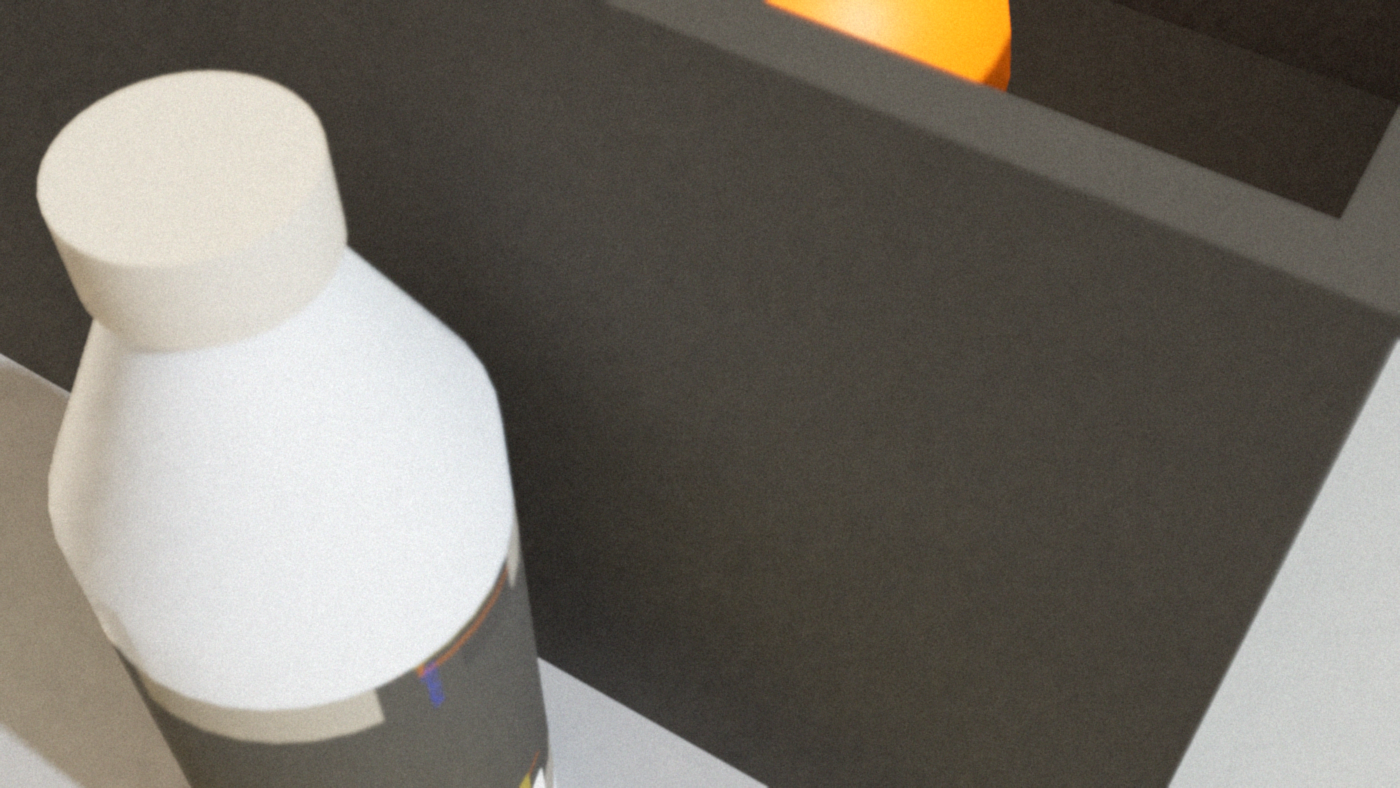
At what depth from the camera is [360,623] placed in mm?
197

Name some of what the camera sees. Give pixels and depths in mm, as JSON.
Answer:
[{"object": "bottle", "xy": [280, 463], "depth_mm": 185}]

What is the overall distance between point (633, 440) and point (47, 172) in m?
0.099

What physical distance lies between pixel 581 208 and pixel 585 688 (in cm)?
13.5

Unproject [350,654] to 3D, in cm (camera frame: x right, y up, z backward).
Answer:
(-4.3, -3.2, -20.1)

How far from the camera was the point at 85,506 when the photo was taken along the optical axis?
0.639 ft

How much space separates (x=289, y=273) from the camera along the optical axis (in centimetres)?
17.2

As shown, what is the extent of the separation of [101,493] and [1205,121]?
12.36 inches

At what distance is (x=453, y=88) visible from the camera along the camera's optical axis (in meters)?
0.209

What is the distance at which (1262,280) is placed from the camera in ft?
0.522

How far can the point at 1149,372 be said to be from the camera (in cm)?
17.6

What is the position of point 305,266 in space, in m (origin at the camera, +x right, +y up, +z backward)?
(-0.042, 0.014, -0.174)

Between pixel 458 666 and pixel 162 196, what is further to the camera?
pixel 458 666

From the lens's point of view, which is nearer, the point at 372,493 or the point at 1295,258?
the point at 1295,258

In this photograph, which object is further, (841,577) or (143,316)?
(841,577)

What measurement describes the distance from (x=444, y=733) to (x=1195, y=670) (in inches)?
4.01

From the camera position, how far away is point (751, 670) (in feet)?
0.908

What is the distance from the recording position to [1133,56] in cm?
43.5
